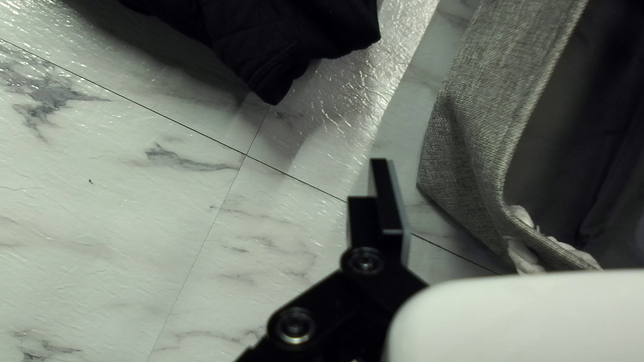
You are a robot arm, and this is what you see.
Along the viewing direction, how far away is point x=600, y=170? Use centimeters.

44.4

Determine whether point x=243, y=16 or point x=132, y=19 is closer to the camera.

point x=243, y=16

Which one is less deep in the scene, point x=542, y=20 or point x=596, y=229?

point x=542, y=20

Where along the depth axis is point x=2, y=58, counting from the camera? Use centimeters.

33.3

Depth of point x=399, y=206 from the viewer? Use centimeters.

12.2

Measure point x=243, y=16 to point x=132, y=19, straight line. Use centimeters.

11.8

